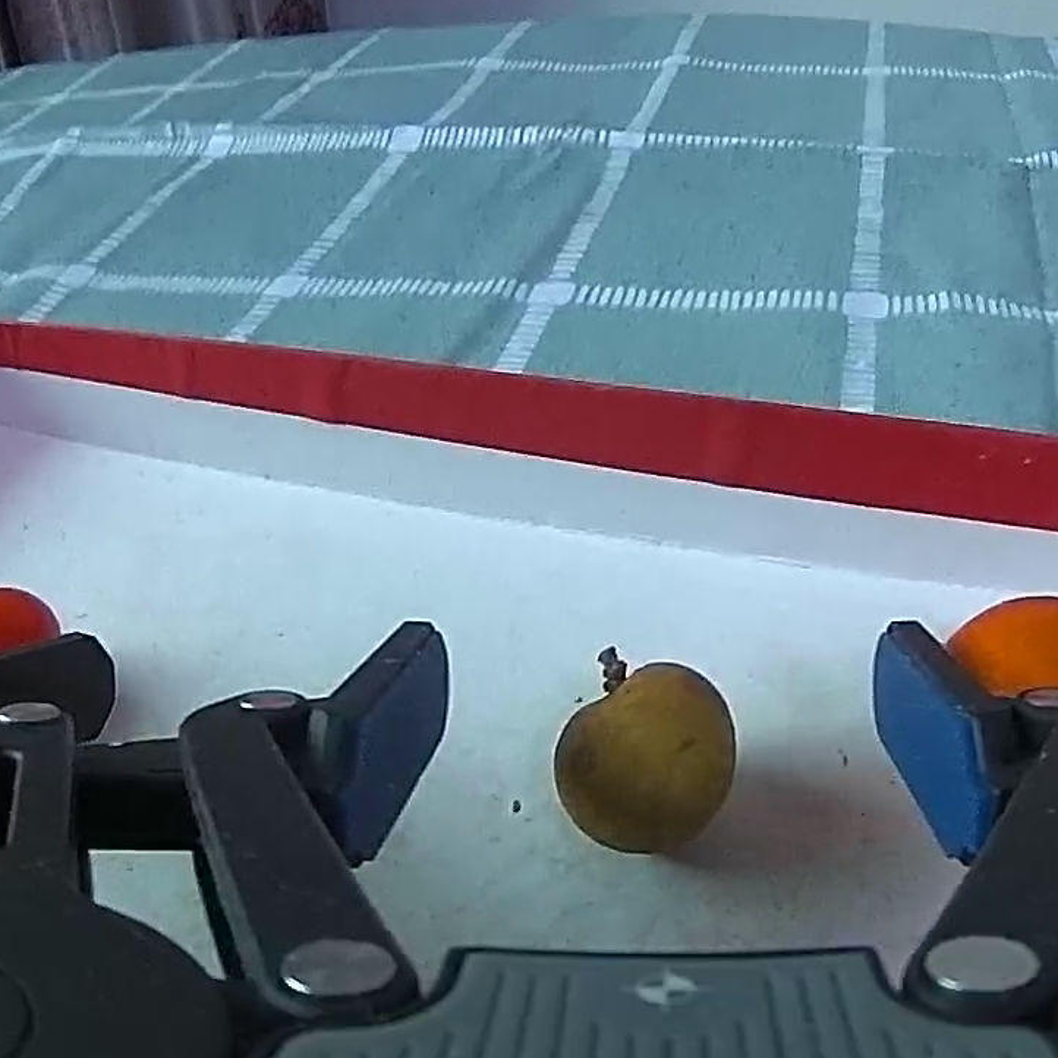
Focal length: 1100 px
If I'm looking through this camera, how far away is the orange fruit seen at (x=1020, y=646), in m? The orange fruit seen at (x=1020, y=646) sits about 0.162 m away.
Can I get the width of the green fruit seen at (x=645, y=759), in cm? Close to 2.7 cm.
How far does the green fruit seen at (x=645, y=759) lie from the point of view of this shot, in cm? Roughly 15.7 cm.
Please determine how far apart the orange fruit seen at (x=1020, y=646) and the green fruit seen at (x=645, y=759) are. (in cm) Estimated: 6.1 cm.
